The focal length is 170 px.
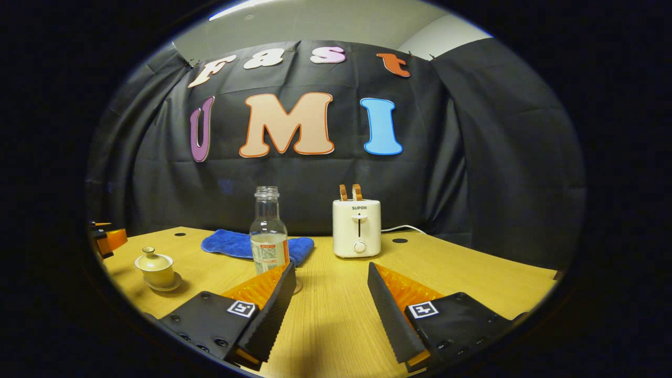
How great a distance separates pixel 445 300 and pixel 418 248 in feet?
1.495

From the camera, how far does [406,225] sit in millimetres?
669

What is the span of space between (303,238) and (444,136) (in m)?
0.791

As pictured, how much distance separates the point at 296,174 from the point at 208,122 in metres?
0.553

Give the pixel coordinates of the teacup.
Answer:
[155,269]

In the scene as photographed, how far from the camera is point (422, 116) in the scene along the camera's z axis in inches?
25.18

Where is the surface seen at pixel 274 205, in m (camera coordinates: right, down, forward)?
(-0.097, 0.022, 0.251)

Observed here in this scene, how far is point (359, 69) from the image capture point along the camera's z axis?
62.2 cm

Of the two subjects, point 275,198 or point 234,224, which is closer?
point 275,198

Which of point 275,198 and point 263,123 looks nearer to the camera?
point 275,198

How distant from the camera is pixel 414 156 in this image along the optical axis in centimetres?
65.0

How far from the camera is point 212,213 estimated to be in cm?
60.4

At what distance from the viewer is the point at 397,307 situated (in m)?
0.070

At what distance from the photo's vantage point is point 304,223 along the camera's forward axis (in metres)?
0.641

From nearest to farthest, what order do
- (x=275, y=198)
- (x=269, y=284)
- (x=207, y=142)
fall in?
(x=269, y=284), (x=275, y=198), (x=207, y=142)

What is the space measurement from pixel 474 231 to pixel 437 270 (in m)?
0.481

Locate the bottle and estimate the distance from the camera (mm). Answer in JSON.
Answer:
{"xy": [269, 231], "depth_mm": 232}

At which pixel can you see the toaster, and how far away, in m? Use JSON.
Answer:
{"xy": [357, 227], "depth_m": 0.404}

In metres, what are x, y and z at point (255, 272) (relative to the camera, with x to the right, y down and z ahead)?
(-0.180, 0.200, 0.305)
